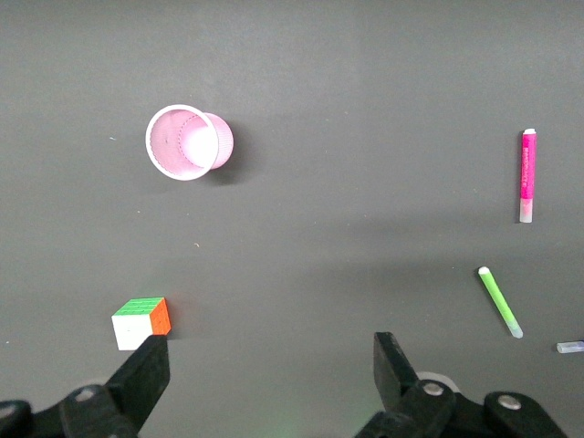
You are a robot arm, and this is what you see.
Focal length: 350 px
closer: the surface at 46,170 or the surface at 391,340 ... surface at 391,340
the surface at 54,305 camera range (cm) ... 60
depth reading for the surface at 470,89 (cm) ... 48
the surface at 26,300 observed depth (cm) ... 60
direct distance the surface at 470,89–the surface at 54,305 (cm) ... 73
depth reading for the surface at 132,390 (cm) ... 12
